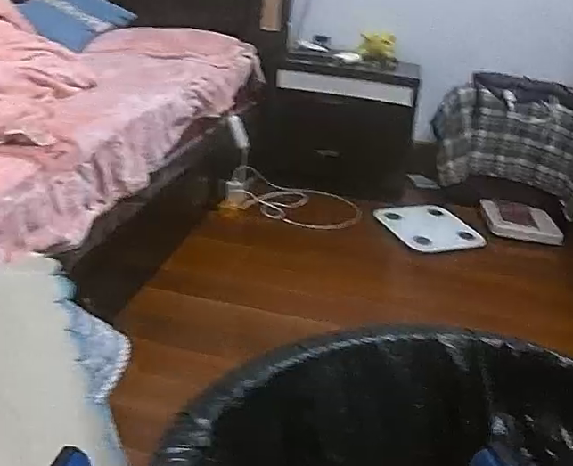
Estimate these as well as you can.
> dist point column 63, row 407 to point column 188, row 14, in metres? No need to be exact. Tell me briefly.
The distance is about 2.1m.
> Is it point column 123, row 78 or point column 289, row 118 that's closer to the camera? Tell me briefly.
Point column 123, row 78 is nearer.
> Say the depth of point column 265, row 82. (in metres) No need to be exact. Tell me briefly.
It's 2.0m away.
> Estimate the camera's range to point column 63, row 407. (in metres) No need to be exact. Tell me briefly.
That's 0.3m.
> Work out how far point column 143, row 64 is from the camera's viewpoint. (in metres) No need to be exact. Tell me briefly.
Estimated at 1.7m.
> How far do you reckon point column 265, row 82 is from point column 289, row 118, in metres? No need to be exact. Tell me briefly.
Close to 0.2m.
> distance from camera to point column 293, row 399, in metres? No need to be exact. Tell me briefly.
Somewhere near 0.3m.
